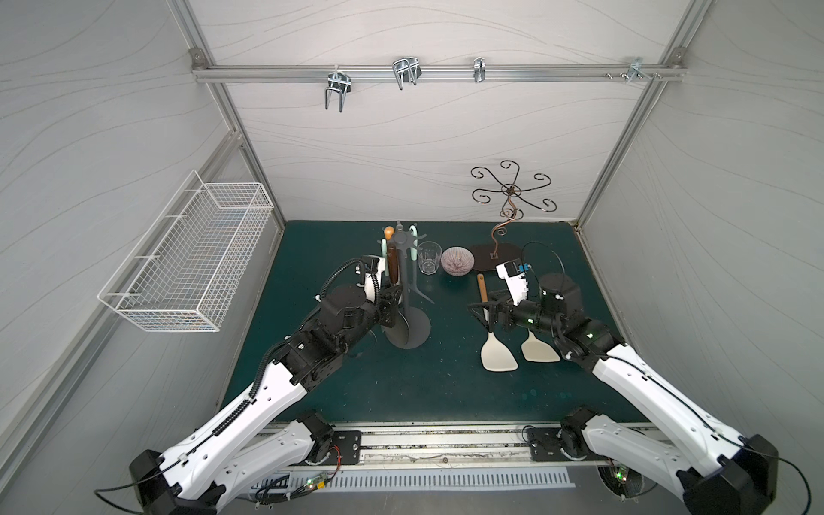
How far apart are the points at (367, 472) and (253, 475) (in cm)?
28.9
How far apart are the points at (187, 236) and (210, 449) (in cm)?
50.1
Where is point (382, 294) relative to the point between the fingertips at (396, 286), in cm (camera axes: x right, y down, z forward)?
-2.3, 0.7, -8.6
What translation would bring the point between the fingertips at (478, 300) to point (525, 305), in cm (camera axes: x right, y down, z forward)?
8.0, -0.4, -9.2
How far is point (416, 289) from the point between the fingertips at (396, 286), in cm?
12.7
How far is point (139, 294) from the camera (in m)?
0.593
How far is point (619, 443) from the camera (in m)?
0.571
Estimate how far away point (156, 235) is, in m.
0.659
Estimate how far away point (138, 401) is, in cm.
61.8
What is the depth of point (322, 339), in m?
0.534
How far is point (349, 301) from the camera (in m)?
0.509
